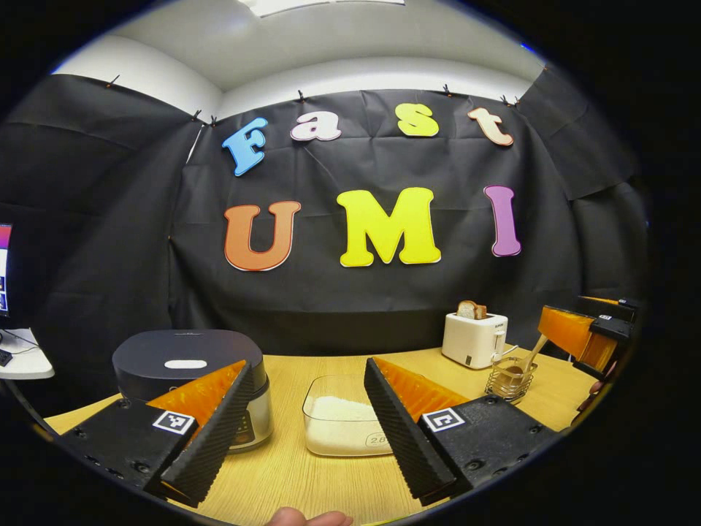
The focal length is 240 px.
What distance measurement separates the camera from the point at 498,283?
0.698 m

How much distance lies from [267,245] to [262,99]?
1.118 m

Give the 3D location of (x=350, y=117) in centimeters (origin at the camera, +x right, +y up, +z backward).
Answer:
(2.9, 71.6, -82.8)

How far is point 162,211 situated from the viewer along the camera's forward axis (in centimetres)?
74.3

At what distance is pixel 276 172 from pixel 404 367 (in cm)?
93.2

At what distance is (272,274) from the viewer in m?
0.775

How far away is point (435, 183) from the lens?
29.46 inches

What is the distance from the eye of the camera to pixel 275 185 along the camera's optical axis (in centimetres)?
84.3

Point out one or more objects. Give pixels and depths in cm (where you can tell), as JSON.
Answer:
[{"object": "clear rice container", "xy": [340, 423]}, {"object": "white toaster", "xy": [474, 339], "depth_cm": 53.2}, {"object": "rice cooker", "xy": [188, 365]}, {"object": "wooden spoon", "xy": [534, 351]}, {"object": "wire chopstick holder", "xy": [510, 378]}, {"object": "wooden table", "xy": [285, 475]}]

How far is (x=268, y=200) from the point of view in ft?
2.740

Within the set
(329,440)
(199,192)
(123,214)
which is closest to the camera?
(329,440)

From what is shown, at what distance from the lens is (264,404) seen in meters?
0.233

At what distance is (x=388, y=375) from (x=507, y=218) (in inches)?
32.69

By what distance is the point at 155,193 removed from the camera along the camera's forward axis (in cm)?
70.3

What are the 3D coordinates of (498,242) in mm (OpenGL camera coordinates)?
(524, 81, -691)

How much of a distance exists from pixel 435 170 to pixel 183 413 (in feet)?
3.020

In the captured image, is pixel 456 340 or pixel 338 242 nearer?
pixel 456 340
